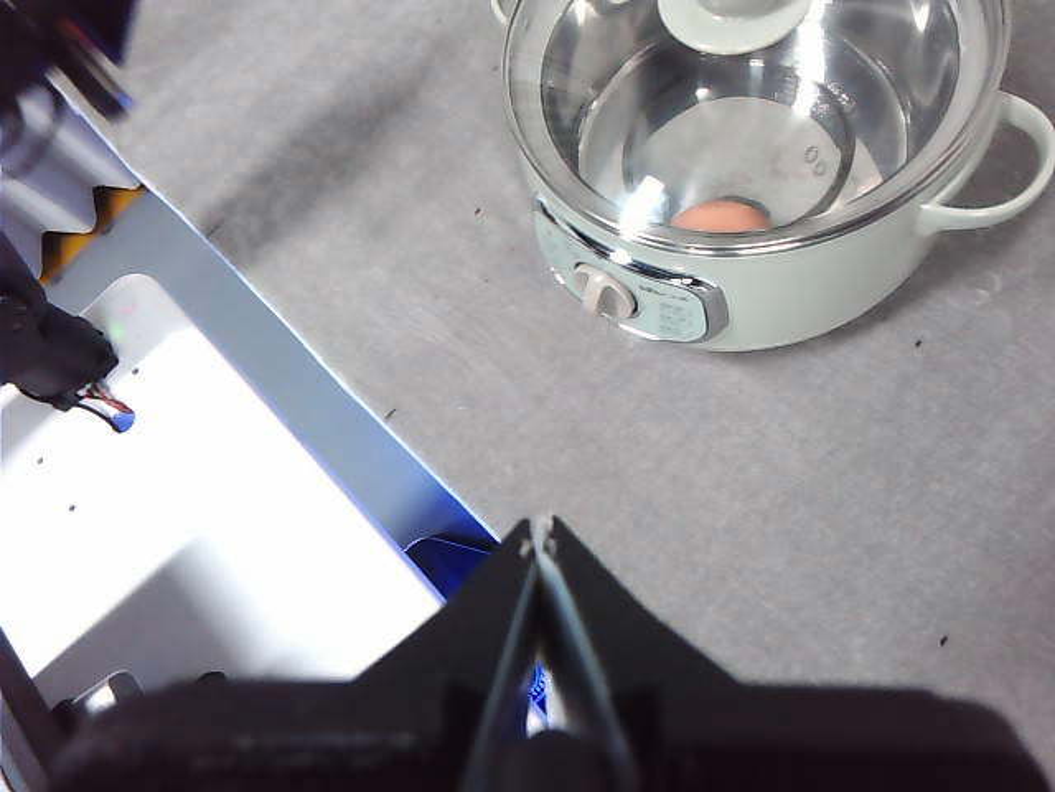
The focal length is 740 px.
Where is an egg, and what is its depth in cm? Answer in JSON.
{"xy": [722, 215], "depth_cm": 45.4}
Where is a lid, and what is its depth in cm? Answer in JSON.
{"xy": [686, 147], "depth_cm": 47.9}
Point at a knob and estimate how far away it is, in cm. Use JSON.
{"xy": [605, 297], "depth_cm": 39.4}
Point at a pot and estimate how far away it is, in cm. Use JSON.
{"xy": [836, 136], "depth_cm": 45.4}
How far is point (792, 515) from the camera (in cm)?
42.3
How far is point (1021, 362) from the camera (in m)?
0.423
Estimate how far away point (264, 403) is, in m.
0.508
